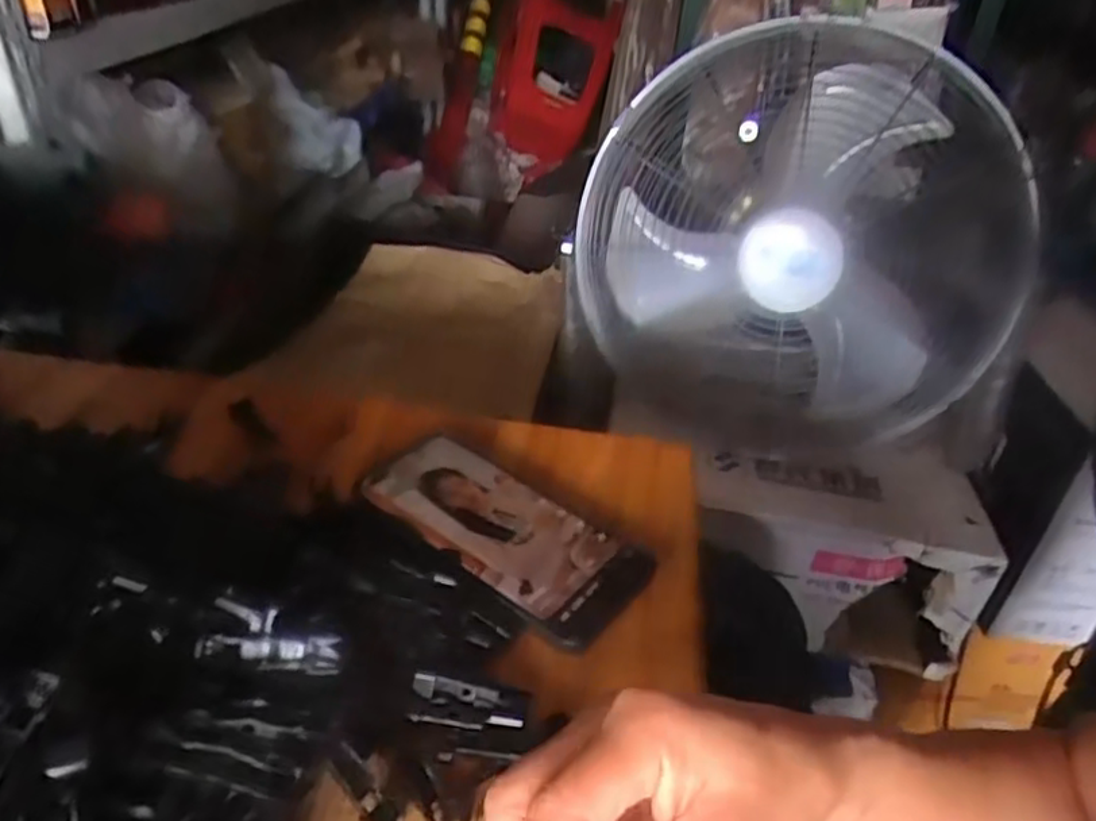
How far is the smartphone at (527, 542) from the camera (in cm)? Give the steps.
Edge pixels: (406, 453), (617, 617)
True size across the view ≈ 14.6 cm
Size in the image = √((617 - 406)² + (617 - 453)²) = 267 px
Focal length ≈ 800 px
Distance = focal length × true size / size in the image = 800 × 14.6 / 267 = 43.7 cm
